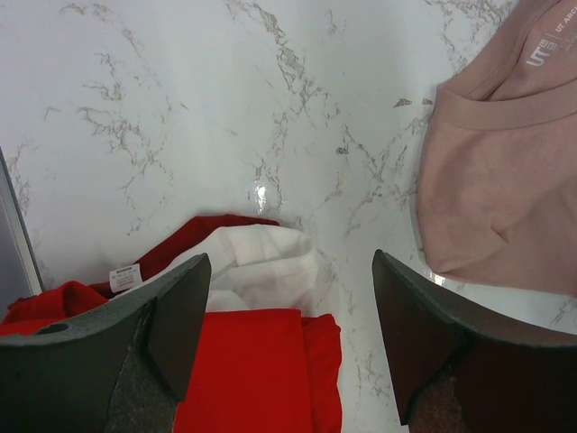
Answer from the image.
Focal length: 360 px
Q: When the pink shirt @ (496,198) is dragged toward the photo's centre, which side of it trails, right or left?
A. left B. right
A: B
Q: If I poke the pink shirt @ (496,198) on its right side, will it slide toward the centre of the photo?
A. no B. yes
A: B
